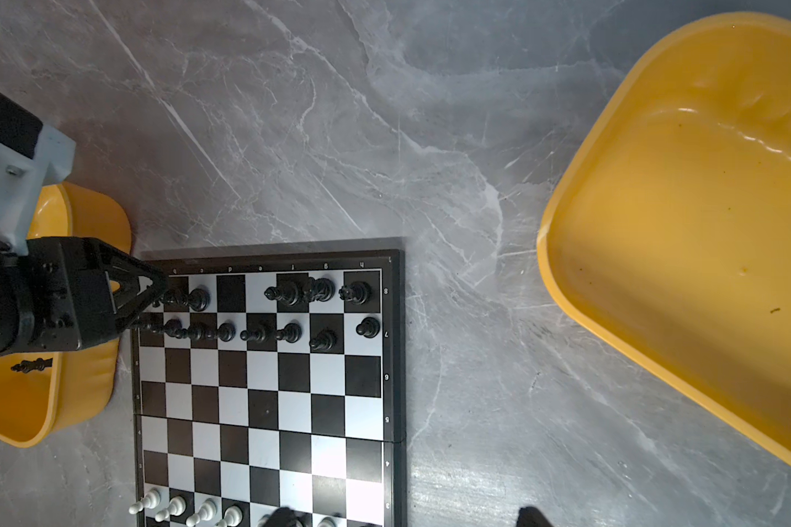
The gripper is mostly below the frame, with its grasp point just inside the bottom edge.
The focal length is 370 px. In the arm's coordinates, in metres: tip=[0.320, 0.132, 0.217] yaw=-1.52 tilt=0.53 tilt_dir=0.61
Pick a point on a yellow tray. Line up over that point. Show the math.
Yellow tray: at (743, 233)
Spot straight below the gripper: (481, 376)
Gap right in the picture ≈ 0.164 m
Gap up in the picture ≈ 0.095 m
Picture right, in the arm's axes = (cos(yaw), sin(yaw)) = (cos(-1.52), sin(-1.52)) = (0.051, -0.999)
Picture up, in the arm's axes = (-sin(yaw), cos(yaw)) = (0.999, 0.051)
Move = gap right × picture right + gap up × picture up = 0.164 × (0.051, -0.999) + 0.095 × (0.999, 0.051) = (0.103, -0.159) m
Target = tip + move = (0.320, 0.132) + (0.103, -0.159) = (0.423, -0.027) m
Length of the move = √(0.103² + (-0.159)²) = 0.189 m
Lined up before moving (within 0.02 m)? 0.189 ≥ 0.02, so no
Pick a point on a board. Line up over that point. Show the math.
Board: at (268, 424)
Spot straight below the gripper: (481, 376)
Gap right in the picture ≈ -0.182 m
Gap up in the picture ≈ -0.045 m
Picture right, in the arm's axes = (cos(yaw), sin(yaw)) = (cos(-1.52), sin(-1.52)) = (0.051, -0.999)
Picture up, in the arm's axes = (-sin(yaw), cos(yaw)) = (0.999, 0.051)
Move = gap right × picture right + gap up × picture up = -0.182 × (0.051, -0.999) + (-0.045) × (0.999, 0.051) = (-0.054, 0.180) m
Target = tip + move = (0.320, 0.132) + (-0.054, 0.180) = (0.266, 0.312) m
Length of the move = √((-0.054)² + 0.180²) = 0.188 m
Lined up before moving (within 0.02 m)? 0.188 ≥ 0.02, so no
